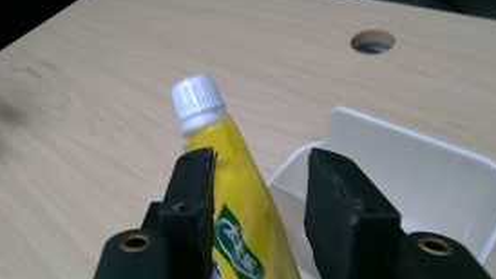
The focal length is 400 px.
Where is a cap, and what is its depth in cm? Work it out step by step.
Position in the image: (200, 105)
Edges: (175, 111), (219, 93)
Size in the image = sqrt((219 - 175)^2 + (111 - 93)^2) = 48 px
Actual size: about 1.9 cm
Distance from the camera = focal length * actual size / size in the image = 400 * 1.9 / 48 = 15.8 cm
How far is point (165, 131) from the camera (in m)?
0.441
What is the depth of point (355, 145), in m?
0.282
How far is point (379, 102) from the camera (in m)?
0.394
